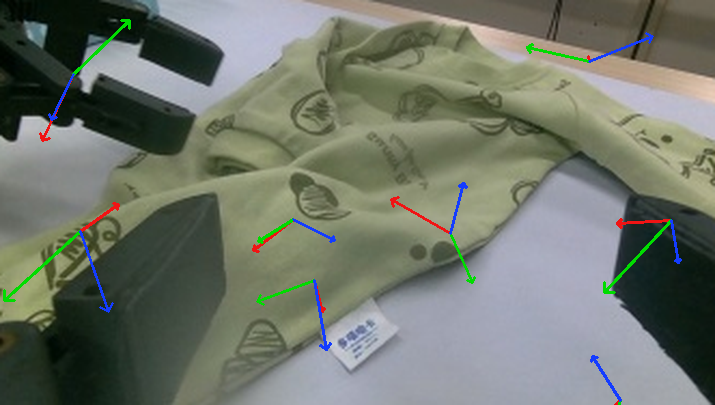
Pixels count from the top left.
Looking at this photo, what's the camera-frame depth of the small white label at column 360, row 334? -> roughly 18.6 cm
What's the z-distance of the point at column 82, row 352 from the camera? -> roughly 6.3 cm
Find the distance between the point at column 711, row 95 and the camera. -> roughly 37.1 cm
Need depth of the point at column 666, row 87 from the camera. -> roughly 38.6 cm
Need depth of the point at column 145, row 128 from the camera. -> roughly 19.3 cm
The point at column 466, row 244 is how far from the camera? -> roughly 21.3 cm
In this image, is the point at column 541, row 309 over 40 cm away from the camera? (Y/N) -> N
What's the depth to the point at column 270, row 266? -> roughly 18.6 cm
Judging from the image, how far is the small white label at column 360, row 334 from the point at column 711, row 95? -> roughly 37.5 cm
